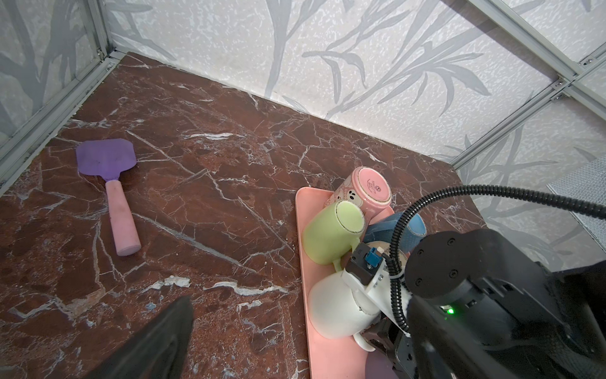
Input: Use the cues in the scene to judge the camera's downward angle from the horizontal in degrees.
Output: 47°.
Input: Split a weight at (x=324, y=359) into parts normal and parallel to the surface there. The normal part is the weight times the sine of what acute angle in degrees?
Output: 89°.
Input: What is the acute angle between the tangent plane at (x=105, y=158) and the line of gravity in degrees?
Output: 73°.
